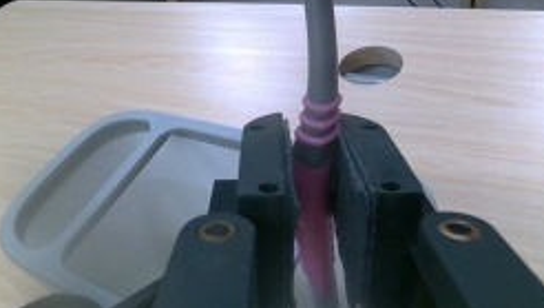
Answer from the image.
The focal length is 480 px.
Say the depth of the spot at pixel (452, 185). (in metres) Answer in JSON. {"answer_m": 0.280}
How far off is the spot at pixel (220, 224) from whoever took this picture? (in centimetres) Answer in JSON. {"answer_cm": 7.3}
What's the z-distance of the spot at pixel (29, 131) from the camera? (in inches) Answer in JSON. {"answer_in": 16.6}
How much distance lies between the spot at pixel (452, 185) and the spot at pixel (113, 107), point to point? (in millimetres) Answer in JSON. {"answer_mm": 283}
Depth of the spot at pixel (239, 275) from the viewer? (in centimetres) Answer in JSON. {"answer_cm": 6.2}
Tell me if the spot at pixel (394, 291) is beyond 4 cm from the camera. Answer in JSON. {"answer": true}
